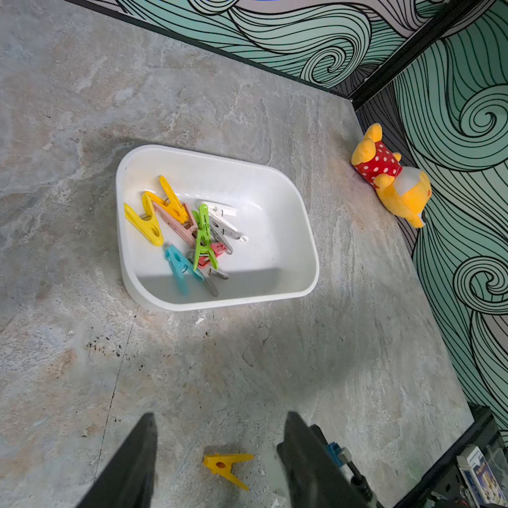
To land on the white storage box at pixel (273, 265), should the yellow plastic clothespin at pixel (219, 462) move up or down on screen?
Up
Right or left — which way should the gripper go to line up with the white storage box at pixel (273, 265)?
Right
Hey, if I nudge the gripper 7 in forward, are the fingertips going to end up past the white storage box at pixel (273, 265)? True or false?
False
